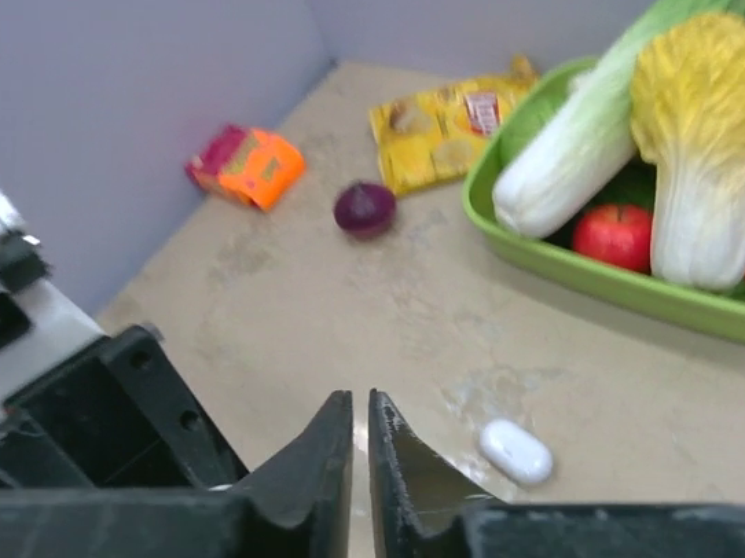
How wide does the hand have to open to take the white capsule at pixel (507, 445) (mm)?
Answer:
39
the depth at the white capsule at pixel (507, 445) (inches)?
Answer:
18.3
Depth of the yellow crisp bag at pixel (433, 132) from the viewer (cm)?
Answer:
69.7
